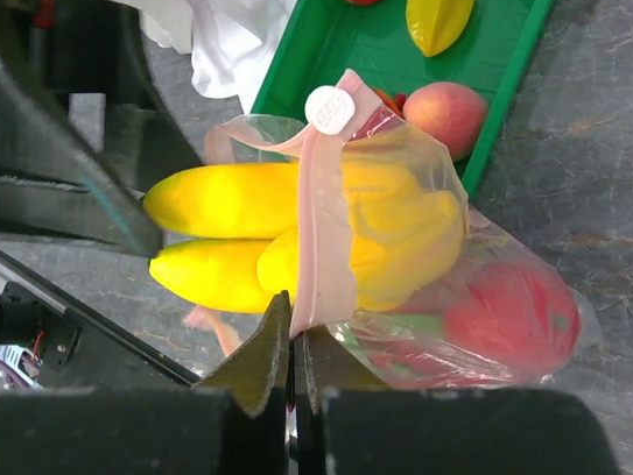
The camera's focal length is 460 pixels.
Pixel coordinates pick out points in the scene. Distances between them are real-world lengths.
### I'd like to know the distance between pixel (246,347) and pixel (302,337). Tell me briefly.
About 0.015 metres apart.

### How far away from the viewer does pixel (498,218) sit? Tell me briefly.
Somewhere near 0.419 metres.

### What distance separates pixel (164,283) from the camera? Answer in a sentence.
The depth is 0.208 metres.

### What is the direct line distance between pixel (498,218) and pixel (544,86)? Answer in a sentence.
They're about 0.129 metres apart.

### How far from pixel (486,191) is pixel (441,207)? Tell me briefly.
Around 0.213 metres, point to point.

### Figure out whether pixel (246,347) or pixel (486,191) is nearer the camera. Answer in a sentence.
The nearer one is pixel (246,347).

